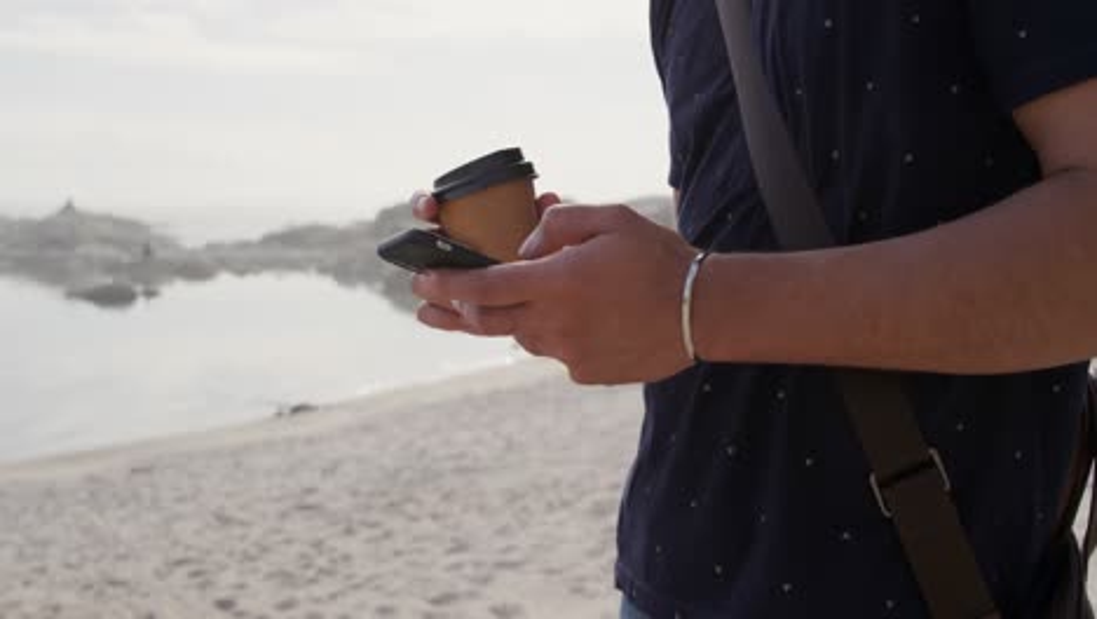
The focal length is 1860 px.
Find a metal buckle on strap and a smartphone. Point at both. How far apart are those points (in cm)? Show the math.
Metal buckle on strap: pixel (908, 477), depth ≈ 112.9 cm
Smartphone: pixel (430, 252), depth ≈ 112.3 cm
Gap in the image plane ≈ 32.1 cm
Depth gap = 112.9 - 112.3 = 0.6 cm
Total distance = √(gap in the image plane² + depth gap²) = √(32.1² + 0.6²) = 32.1 cm
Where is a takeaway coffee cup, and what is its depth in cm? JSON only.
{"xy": [491, 202], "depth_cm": 120.5}
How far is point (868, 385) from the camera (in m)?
1.129
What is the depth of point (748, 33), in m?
1.166
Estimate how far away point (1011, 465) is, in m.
1.173
